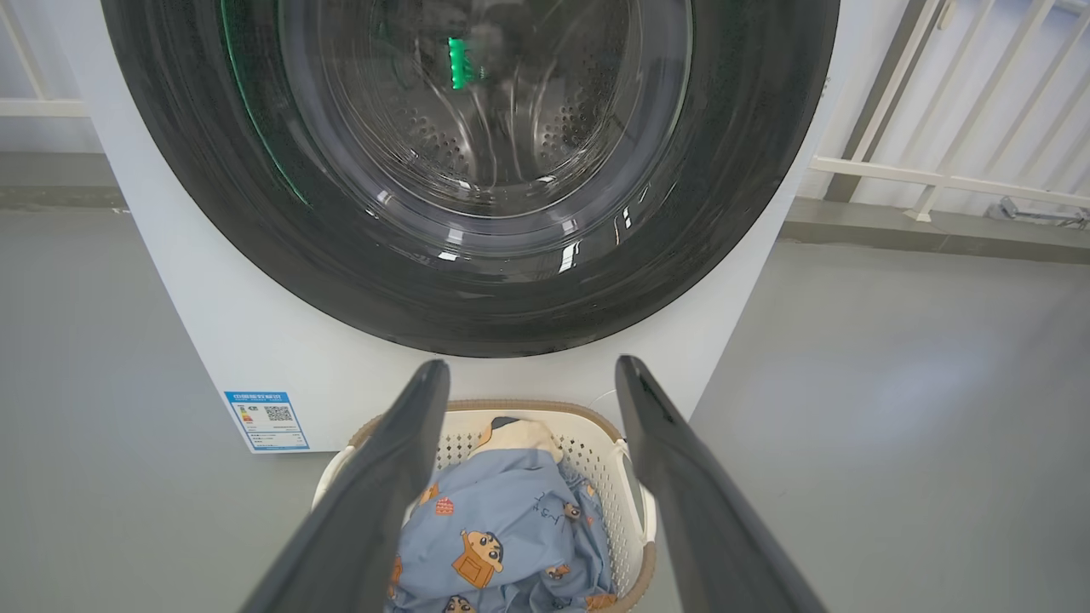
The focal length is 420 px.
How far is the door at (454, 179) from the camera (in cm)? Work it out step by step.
True size ≈ 45.0 cm
Edges: (178, 179), (783, 179)
Apparent size = 783 − 178 = 605 px
Distance from the camera = focal length × true size ÷ apparent size = 420 × 45.0 ÷ 605 = 31.2 cm
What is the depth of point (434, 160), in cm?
37.5
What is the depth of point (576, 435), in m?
0.48
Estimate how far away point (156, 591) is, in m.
0.39
